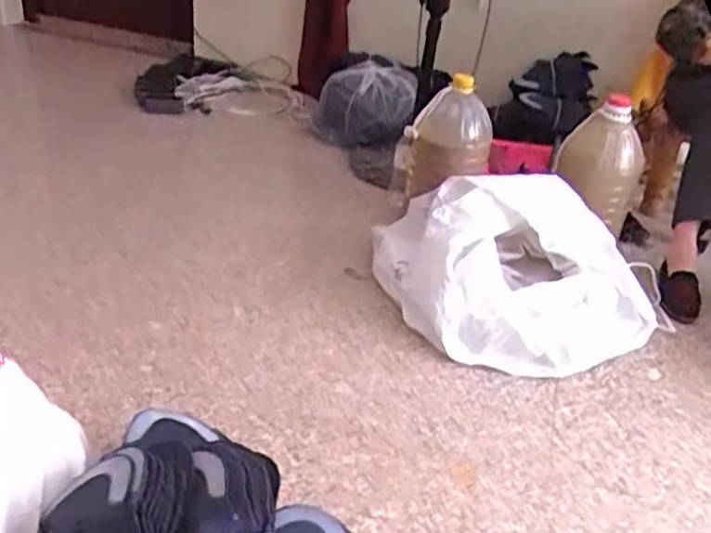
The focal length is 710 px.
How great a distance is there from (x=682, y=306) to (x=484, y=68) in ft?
2.914

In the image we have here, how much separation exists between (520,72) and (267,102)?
31.37 inches

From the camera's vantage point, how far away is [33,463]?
84.7 centimetres

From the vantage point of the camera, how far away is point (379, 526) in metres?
1.014

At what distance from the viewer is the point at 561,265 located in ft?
5.094

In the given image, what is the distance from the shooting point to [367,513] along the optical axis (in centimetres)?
103.1

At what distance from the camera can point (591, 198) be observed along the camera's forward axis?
1.670 meters

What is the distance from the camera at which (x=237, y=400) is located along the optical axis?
1.178 meters

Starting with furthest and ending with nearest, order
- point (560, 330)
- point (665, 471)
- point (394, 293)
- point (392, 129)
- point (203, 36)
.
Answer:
point (392, 129) > point (203, 36) > point (394, 293) > point (560, 330) > point (665, 471)

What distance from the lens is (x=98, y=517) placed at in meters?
0.809

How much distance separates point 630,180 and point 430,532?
1.020 meters

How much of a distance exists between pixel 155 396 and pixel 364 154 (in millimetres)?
1245

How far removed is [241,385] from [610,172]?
980 millimetres

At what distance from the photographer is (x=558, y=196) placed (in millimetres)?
1542

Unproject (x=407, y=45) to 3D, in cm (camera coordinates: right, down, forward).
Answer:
(15.2, -64.2, 204.6)

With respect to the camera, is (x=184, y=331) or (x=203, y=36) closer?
(x=184, y=331)

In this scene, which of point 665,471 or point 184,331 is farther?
point 184,331

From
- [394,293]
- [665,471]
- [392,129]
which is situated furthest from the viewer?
[392,129]

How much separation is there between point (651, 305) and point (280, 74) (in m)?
1.309

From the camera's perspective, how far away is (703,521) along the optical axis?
1.093 meters

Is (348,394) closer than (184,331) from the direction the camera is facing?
Yes

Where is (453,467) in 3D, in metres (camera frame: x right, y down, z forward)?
(0.157, 0.323, 1.133)

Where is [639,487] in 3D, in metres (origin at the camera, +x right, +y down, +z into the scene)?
(0.461, 0.357, 1.142)
